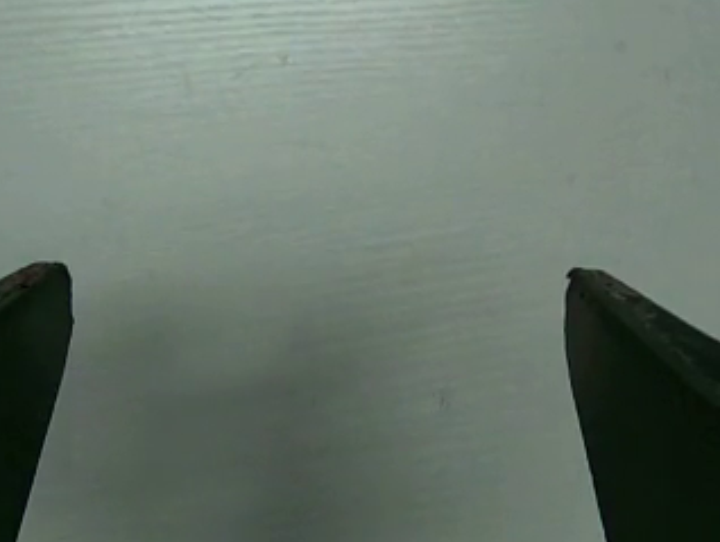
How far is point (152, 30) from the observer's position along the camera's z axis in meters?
0.250

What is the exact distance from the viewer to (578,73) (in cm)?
27.1

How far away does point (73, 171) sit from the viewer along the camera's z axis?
0.832 ft

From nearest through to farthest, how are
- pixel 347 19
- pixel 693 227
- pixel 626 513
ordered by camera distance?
pixel 626 513 < pixel 347 19 < pixel 693 227

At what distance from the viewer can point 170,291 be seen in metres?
0.263

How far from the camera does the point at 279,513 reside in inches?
10.97

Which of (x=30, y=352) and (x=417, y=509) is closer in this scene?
(x=30, y=352)

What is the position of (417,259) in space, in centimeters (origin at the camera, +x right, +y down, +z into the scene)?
(1.8, -0.4, 27.2)

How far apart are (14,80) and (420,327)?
0.140m

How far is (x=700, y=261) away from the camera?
28.6cm

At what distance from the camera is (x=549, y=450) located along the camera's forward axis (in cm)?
28.8

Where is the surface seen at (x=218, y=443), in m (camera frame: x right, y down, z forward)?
(-0.043, 0.051, 0.272)

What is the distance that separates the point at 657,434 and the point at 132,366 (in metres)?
0.189

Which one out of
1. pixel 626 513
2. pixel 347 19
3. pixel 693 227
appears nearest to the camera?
pixel 626 513

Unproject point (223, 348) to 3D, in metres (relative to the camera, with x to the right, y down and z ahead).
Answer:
(-0.041, 0.023, 0.268)

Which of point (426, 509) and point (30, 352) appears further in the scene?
point (426, 509)

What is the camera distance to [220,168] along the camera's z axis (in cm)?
25.9

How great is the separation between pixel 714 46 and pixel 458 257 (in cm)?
10.5

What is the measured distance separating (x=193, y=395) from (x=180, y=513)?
3.6 centimetres

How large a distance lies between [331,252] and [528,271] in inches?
2.43

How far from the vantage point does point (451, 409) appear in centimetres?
28.1

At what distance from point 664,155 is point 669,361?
0.192 m
